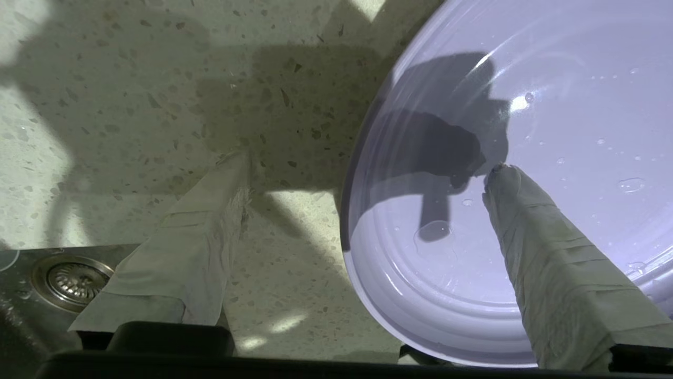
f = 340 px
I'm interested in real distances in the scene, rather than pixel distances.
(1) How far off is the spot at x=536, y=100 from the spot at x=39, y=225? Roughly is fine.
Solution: 21cm
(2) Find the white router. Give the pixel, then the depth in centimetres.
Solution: I can't spot any white router.
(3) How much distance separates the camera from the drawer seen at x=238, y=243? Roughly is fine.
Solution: I don't see the drawer anywhere in the frame.
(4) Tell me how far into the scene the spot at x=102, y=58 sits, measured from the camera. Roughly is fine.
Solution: 11cm
